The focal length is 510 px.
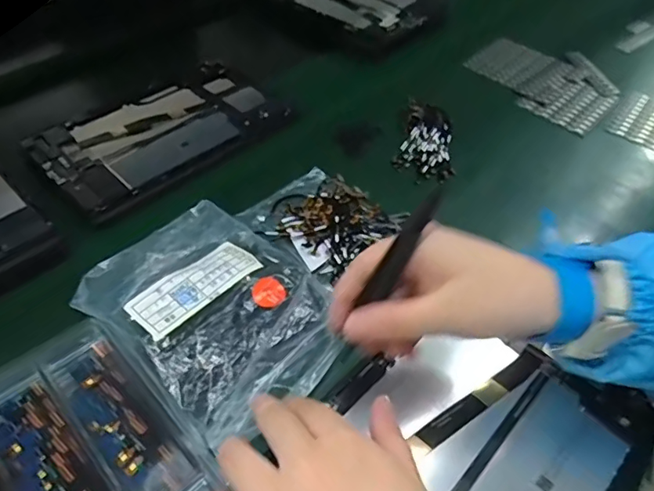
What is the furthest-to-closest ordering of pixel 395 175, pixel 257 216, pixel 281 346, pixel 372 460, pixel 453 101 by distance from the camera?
pixel 453 101 → pixel 395 175 → pixel 257 216 → pixel 281 346 → pixel 372 460

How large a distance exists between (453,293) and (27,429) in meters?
0.261

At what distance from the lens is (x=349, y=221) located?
17.31 inches

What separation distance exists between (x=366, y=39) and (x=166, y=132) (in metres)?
0.285

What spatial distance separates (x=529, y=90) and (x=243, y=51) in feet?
1.803

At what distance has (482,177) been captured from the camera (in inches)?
19.18

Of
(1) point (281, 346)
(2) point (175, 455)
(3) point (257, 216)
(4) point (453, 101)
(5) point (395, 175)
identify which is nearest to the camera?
(2) point (175, 455)

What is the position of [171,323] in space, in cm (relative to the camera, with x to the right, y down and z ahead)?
(-10.5, 5.3, 34.3)

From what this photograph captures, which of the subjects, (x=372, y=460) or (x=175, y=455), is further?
(x=175, y=455)

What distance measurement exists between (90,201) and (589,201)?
0.459m

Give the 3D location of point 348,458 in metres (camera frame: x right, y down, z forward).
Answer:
(0.009, 0.093, 0.221)

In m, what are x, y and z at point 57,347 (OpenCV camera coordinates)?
(-0.182, 0.069, 0.344)

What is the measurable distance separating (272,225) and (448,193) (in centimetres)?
17.1

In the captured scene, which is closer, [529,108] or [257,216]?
[257,216]

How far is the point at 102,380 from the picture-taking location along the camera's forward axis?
1.095ft

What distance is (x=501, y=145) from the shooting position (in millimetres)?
511

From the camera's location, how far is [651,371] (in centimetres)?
25.6

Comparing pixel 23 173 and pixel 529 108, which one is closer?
pixel 23 173

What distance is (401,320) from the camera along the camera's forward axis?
251 millimetres

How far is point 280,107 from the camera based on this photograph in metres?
0.556

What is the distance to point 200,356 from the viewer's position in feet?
1.107

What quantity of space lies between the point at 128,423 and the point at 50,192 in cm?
23.9

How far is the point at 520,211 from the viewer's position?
0.474m
